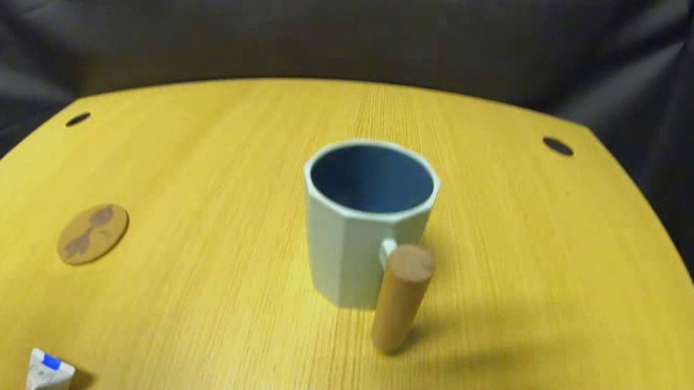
Operator: Pick the farther one: the cup at pixel (367, 222) or the spot at (254, 250).
Robot: the spot at (254, 250)
Operator: State how much farther from the camera the round brown coaster at pixel (94, 232) is than the yellow wooden worktop at pixel (195, 296).
Robot: approximately 44 millimetres
Operator: Are the camera and the spot at (466, 227) separated by more than 700 millimetres? Return a boolean.
Robot: false
